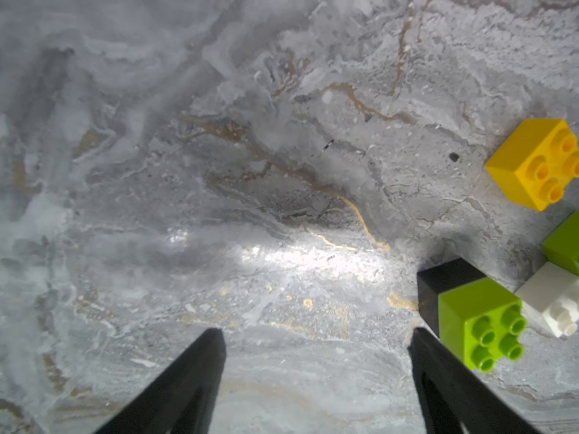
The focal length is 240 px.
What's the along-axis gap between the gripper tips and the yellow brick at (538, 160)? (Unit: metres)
~0.05 m
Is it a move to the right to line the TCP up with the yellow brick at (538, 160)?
yes
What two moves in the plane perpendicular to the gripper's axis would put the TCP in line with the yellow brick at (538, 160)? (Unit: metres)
right by 0.11 m, then up by 0.05 m
